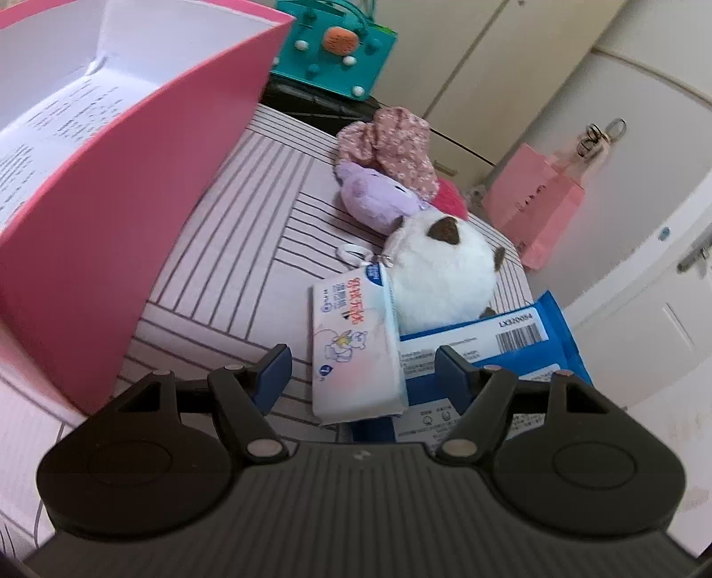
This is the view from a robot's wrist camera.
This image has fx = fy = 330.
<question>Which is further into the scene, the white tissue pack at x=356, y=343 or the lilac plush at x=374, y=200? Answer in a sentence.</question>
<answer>Of the white tissue pack at x=356, y=343 and the lilac plush at x=374, y=200, the camera is farther from the lilac plush.</answer>
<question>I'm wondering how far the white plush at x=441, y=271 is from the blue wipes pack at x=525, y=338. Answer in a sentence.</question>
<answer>Going straight from the blue wipes pack at x=525, y=338 to the white plush at x=441, y=271 covers 5.7cm.</answer>
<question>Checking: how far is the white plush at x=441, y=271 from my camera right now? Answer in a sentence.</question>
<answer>Looking through the camera, the white plush at x=441, y=271 is about 17.2cm away.</answer>
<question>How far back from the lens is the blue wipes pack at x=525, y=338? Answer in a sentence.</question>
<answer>The z-distance from the camera to the blue wipes pack at x=525, y=338 is 14.7cm.</answer>
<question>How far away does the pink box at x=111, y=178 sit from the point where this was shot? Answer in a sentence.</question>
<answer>The image puts the pink box at x=111, y=178 at a depth of 6.3cm.</answer>
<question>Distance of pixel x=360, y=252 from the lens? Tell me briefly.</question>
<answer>Looking through the camera, pixel x=360, y=252 is about 23.3cm away.</answer>
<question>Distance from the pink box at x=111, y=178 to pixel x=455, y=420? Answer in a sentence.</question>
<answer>Going straight from pixel x=455, y=420 to the pink box at x=111, y=178 covers 15.5cm.</answer>
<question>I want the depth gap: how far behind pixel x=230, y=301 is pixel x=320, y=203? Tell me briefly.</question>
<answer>Relative to pixel x=230, y=301, pixel x=320, y=203 is further back by 8.5cm.</answer>
